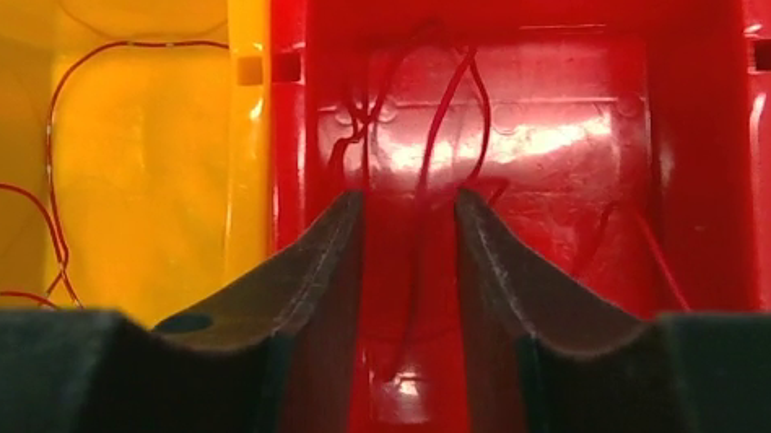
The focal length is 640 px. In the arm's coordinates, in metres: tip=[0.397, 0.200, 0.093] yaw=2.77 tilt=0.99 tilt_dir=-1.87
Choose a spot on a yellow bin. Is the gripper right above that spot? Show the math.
Yellow bin: pixel (80, 88)
Where the gripper would land: (436, 204)
Offset right in the image ≈ -0.133 m
Offset up in the image ≈ 0.043 m
Image right, in the arm's axes = (cos(yaw), sin(yaw)) = (cos(2.77), sin(2.77)) = (-0.932, 0.363)
Image up, in the arm's axes = (-sin(yaw), cos(yaw)) = (-0.363, -0.932)
Move = offset right * image right + offset up * image up = -0.133 * (-0.932, 0.363) + 0.043 * (-0.363, -0.932) = (0.108, -0.088) m
New position = tip + move = (0.397, 0.200) + (0.108, -0.088) = (0.505, 0.112) m
Length of the move = sqrt(0.108^2 + (-0.088)^2) = 0.139 m
Lined up (within 0.02 m)? 0.139 >= 0.02, so no
